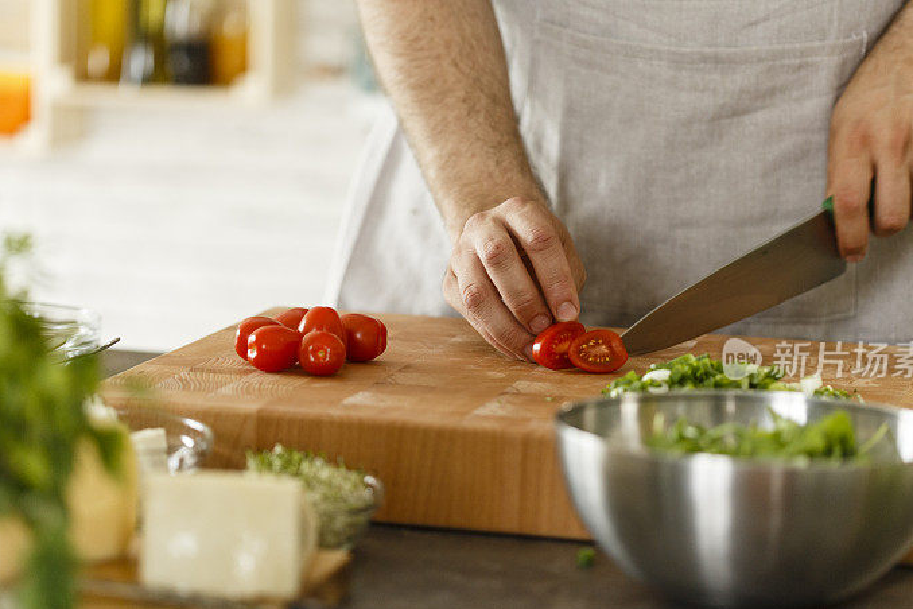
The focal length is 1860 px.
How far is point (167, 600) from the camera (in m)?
0.838
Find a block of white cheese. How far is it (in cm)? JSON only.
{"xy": [226, 534], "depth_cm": 84.8}
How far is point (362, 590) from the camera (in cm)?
92.6
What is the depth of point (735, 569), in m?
0.862
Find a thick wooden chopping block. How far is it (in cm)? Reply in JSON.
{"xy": [481, 417], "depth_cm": 110.9}
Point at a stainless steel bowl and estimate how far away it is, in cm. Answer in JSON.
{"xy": [752, 499], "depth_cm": 84.0}
